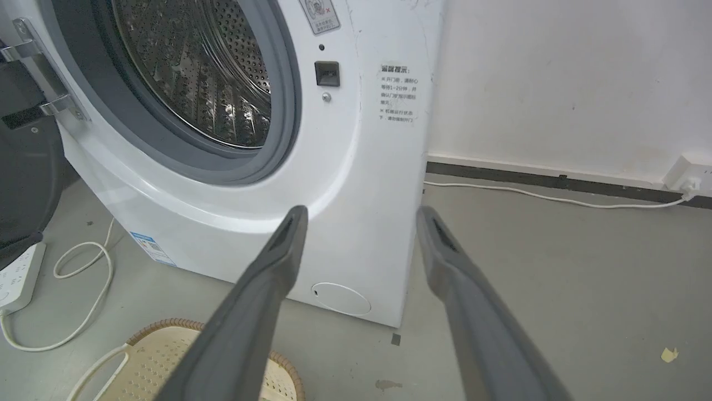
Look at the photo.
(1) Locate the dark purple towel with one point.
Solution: Dark purple towel not found
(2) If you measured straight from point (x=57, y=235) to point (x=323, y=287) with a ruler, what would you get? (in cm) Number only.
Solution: 91.9
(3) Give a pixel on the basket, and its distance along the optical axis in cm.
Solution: (x=166, y=356), 44.3 centimeters
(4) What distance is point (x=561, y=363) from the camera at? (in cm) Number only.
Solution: 47.5
